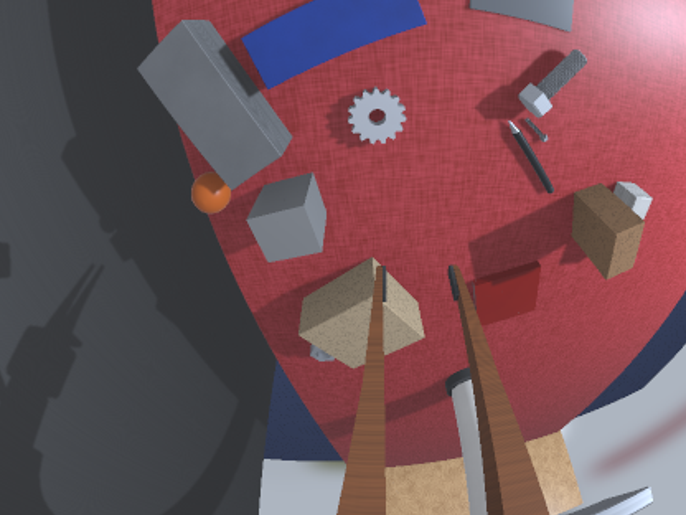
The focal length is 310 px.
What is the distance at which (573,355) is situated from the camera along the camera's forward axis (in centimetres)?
46.0

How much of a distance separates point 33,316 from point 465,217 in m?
0.595

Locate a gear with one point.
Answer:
(380, 126)

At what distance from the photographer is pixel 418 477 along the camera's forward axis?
893 mm

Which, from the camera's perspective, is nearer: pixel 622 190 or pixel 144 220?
pixel 622 190

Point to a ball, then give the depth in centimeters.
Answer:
(210, 193), 22.7 centimeters

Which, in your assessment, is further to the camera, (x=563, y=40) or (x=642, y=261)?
(x=642, y=261)

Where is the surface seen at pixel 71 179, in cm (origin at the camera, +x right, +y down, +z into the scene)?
(-47.5, -12.3, 38.2)

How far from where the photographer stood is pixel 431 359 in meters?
0.430

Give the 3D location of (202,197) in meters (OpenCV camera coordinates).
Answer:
(-0.113, -0.046, 0.226)

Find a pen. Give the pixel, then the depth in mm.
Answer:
(531, 157), 220 mm

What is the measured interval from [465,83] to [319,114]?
0.115 metres

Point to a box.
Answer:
(348,316)

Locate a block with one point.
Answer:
(289,218)

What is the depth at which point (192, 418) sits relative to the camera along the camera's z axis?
0.673 m

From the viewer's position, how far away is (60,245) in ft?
1.188

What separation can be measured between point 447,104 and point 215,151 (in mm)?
174

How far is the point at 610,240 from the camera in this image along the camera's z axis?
19.9cm

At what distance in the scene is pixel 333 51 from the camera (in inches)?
6.19

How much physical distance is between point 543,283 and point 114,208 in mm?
739

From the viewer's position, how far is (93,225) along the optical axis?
0.442m

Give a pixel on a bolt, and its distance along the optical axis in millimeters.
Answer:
(551, 83), 169 millimeters

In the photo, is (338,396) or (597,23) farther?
(338,396)
